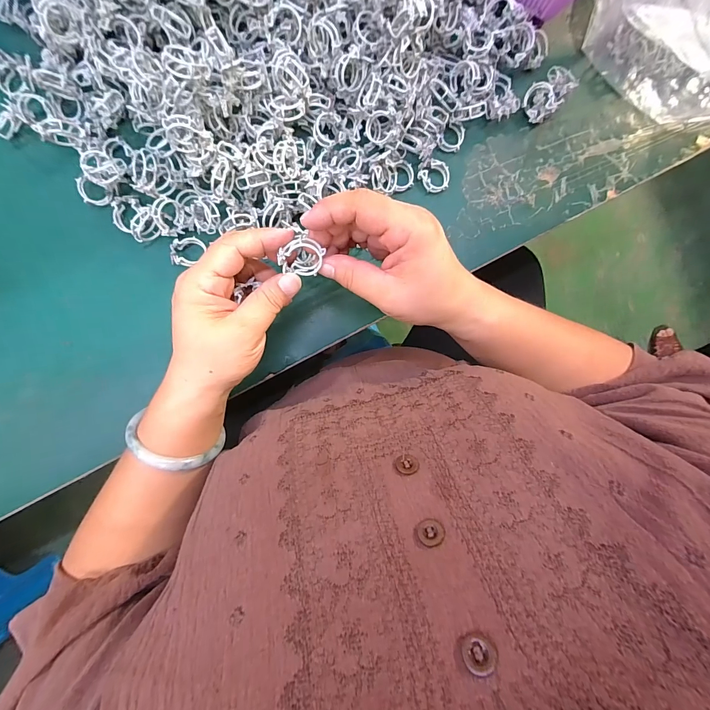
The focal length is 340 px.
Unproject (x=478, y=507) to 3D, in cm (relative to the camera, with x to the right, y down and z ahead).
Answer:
(6.2, 7.6, 16.7)

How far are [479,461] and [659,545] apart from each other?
7.7 centimetres

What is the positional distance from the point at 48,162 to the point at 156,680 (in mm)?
387

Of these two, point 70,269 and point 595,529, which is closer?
point 595,529

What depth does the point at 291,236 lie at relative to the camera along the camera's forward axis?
0.724 feet

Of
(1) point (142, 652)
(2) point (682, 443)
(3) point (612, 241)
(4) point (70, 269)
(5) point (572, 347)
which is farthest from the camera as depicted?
(3) point (612, 241)

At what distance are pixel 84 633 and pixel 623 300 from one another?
4.675 feet

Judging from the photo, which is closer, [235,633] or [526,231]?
[235,633]

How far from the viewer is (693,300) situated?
111.6 centimetres

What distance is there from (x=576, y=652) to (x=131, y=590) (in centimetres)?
24.9

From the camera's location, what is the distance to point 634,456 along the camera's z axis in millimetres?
175

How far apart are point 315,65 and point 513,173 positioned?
201 mm

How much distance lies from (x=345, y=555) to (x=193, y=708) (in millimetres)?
78

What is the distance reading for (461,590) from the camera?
0.473ft

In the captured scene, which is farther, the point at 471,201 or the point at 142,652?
the point at 471,201

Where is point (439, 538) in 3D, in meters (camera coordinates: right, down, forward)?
(0.041, 0.088, 0.161)

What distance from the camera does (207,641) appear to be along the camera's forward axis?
5.73 inches

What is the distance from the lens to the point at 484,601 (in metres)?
0.140

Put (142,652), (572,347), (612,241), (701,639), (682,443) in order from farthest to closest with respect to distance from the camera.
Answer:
1. (612,241)
2. (572,347)
3. (682,443)
4. (142,652)
5. (701,639)

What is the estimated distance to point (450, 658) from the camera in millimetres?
129

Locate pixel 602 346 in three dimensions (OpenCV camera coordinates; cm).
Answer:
(20.1, -0.7, 27.3)

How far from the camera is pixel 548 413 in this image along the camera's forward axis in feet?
0.668

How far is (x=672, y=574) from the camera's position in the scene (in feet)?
0.444
